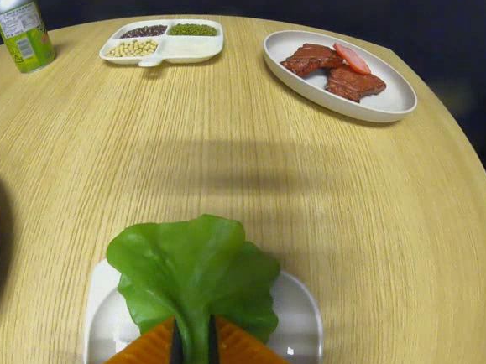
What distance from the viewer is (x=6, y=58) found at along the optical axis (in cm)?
32.5

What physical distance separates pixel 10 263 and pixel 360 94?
0.377 meters

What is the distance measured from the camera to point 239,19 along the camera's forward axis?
0.435 meters

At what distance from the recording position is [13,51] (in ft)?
0.789

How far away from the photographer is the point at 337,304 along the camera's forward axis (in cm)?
16.3

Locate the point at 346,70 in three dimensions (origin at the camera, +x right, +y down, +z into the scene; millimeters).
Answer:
(130, -156, 295)

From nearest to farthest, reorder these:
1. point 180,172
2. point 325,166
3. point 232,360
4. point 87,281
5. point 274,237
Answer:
point 232,360, point 87,281, point 274,237, point 180,172, point 325,166

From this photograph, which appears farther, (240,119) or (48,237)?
(240,119)

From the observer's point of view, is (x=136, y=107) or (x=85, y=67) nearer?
(x=136, y=107)

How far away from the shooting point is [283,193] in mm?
210

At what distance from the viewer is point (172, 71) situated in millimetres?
291

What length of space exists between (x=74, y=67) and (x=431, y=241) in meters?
0.470

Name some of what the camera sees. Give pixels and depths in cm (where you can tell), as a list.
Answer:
- green bottle (22,27)
- leafy greens (189,267)
- round wooden table (189,141): 22.9 cm
- white square tray (302,317): 14.6 cm

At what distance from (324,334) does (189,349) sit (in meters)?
0.094

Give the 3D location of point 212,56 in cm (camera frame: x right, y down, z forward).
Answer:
(-3.1, -18.5, 31.7)

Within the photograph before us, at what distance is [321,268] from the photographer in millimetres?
177

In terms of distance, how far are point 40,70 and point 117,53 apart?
0.135 meters

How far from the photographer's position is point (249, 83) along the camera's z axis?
0.947 ft
